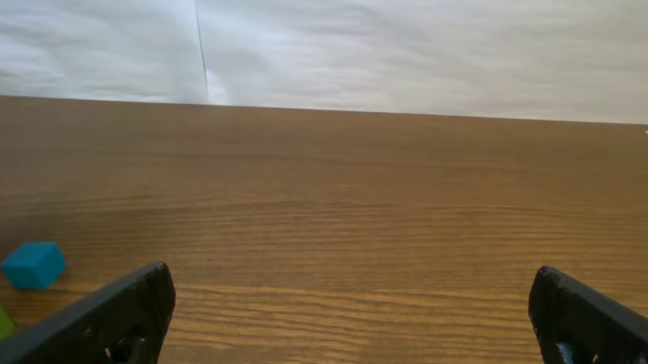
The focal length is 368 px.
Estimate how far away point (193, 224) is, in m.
0.375
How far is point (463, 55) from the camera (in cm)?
59.2
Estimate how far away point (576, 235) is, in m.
0.391
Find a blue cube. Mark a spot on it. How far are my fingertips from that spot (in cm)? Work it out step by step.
Where the fingertips would meet: pixel (350, 283), depth: about 9.9 cm
Blue cube: pixel (34, 265), depth: about 28.9 cm
Ahead = object depth - fingertip depth = 28.9 - 9.9 = 19.0 cm
Right of the fingertips: about -25.0 cm
Down from the fingertips: about 4.4 cm
Distance = sqrt(ahead^2 + right^2 + down^2) = sqrt(19.0^2 + (-25.0)^2 + 4.4^2) = 31.7 cm
